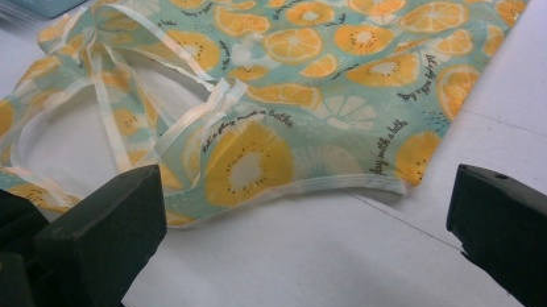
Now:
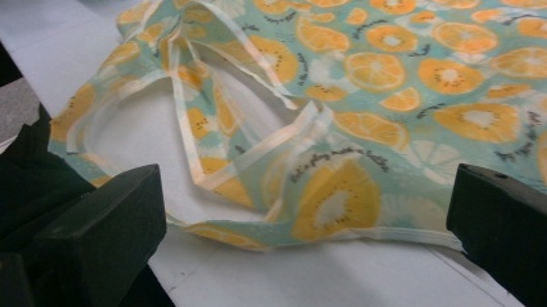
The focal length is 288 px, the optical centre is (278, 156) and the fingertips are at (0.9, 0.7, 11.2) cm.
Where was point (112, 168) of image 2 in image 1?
[38, 177]
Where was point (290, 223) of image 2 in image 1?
[200, 188]
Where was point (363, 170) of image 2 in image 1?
[268, 129]
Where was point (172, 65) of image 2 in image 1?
[94, 71]
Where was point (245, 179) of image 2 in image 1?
[169, 162]
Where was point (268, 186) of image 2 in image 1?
[189, 163]
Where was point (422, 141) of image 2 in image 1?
[333, 97]
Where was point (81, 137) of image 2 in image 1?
[7, 155]
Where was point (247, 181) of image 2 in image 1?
[170, 163]
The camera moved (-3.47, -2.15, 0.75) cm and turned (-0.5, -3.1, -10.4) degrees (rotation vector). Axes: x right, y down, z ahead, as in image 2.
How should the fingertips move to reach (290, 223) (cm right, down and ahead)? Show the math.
Match in image 1: (200, 188)
Lens distortion: small
With the camera's turn undone = (200, 188) rotated by (0.5, 3.1, 10.4) degrees = (212, 172)
Shift in x = 212 - 290 = -78 px
Pixels from centre = 212 - 278 = -66 px
Depth = (focal length * move right - pixels from centre * move ahead) / shift = (288 * (-3.47) - (-66) * 0.75) / (-78) = (-999.36 - (-49.5)) / (-78) = -949.86 / (-78) = 12.2 cm
Right of the camera = (x - centre x) * depth / focal length = (290 - 278) * 12.2 / 288 = 0.5 cm
Down from the camera = (y - centre y) * depth / focal length = (223 - 156) * 12.2 / 288 = 2.8 cm
From the fingertips = (right, down, depth) - fingertips = (0.5, 2.8, 12.2) - (0.9, 0.7, 11.2) = (-0.4, 2.1, 1.0) cm
Between the fingers? no
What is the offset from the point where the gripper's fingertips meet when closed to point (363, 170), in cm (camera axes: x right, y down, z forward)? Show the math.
Match in image 1: (268, 129)
Lens distortion: small
With the camera's turn undone = (268, 129) rotated by (0.5, 3.1, 10.4) degrees = (289, 127)
Shift in x = 289 - 363 = -74 px
Pixels from centre = 289 - 278 = 11 px
Depth = (focal length * move right - pixels from centre * move ahead) / shift = (288 * (-3.47) - 11 * 0.75) / (-74) = (-999.36 - 8.25) / (-74) = -1007.61 / (-74) = 13.6 cm
Right of the camera = (x - centre x) * depth / focal length = (363 - 278) * 13.6 / 288 = 4.0 cm
Down from the camera = (y - centre y) * depth / focal length = (170 - 156) * 13.6 / 288 = 0.7 cm
From the fingertips = (right, down, depth) - fingertips = (4.0, 0.7, 13.6) - (0.9, 0.7, 11.2) = (3.1, 0.0, 2.4) cm
Between the fingers? no
